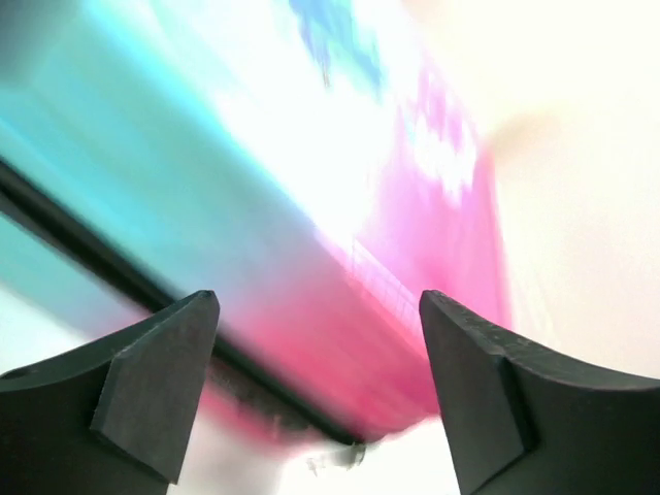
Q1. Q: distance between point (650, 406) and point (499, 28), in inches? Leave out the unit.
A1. 28.1

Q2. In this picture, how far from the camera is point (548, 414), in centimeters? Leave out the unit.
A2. 6.4

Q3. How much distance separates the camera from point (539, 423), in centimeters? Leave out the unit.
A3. 6.6

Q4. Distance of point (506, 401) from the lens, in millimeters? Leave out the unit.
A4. 79

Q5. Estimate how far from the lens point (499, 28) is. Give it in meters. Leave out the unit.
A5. 0.619

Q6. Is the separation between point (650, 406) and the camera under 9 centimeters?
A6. Yes

